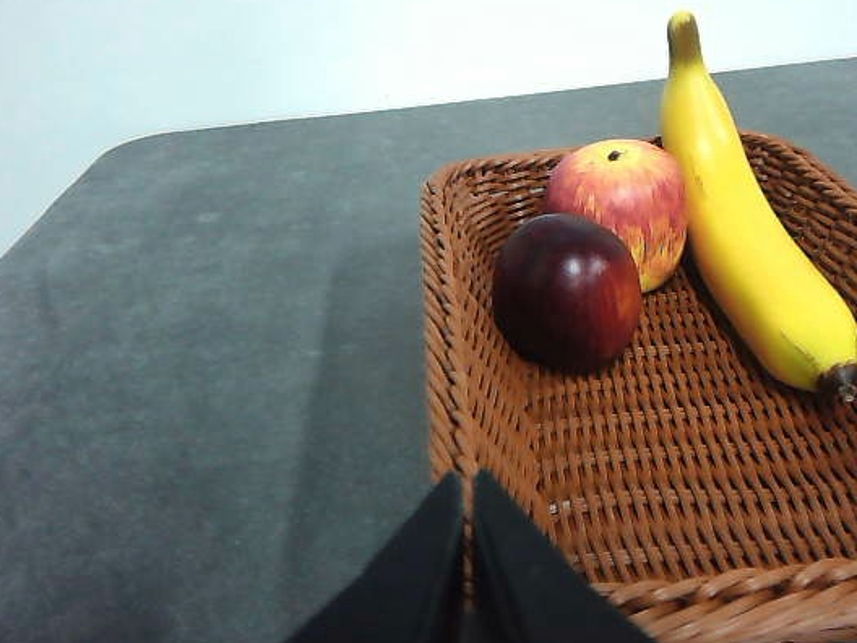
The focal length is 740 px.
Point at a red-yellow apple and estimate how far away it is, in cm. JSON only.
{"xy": [622, 207], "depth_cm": 33.1}
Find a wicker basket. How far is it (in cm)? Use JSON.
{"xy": [716, 494], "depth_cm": 26.2}
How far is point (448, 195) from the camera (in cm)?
37.4
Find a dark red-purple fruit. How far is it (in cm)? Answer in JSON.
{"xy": [568, 291], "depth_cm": 29.5}
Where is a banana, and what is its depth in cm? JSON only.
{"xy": [749, 236], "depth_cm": 33.1}
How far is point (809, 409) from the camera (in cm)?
29.3
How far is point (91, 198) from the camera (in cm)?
57.7
